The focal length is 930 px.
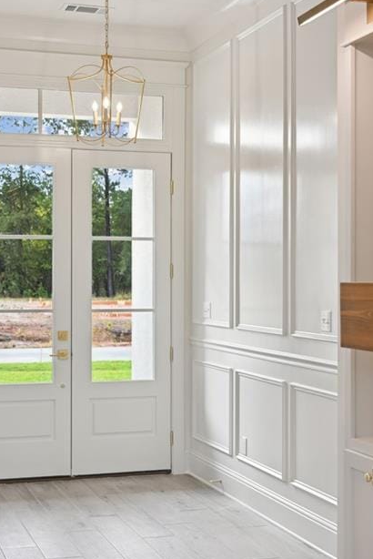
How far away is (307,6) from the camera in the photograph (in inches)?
188

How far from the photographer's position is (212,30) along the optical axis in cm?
607

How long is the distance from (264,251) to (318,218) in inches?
27.7

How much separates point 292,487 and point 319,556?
484 millimetres

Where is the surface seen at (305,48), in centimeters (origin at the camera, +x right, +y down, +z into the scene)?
(62, -120, 483)

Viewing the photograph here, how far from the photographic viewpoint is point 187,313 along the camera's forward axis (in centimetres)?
659

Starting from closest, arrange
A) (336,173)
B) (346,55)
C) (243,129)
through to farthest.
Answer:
(346,55) → (336,173) → (243,129)

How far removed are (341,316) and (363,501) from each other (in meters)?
0.71

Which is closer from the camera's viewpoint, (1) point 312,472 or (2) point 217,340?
(1) point 312,472

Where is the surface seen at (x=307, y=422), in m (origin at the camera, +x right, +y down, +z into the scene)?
(0.63, 0.74, 4.81)

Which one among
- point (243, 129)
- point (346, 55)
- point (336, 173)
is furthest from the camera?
point (243, 129)

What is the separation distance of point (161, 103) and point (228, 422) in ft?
7.56

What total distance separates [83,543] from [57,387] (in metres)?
1.70

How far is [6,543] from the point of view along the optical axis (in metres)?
4.76

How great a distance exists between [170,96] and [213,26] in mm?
695

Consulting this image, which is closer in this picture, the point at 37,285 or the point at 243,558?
the point at 243,558

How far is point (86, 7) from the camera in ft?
19.3

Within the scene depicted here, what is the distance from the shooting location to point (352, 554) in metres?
3.42

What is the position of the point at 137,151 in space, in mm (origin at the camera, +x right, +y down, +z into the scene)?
(-339, -891, 6468)

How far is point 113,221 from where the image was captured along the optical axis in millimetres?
6442

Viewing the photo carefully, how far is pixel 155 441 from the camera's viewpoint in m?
6.53

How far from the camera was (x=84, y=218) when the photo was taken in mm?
6358

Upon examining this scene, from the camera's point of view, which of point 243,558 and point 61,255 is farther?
point 61,255
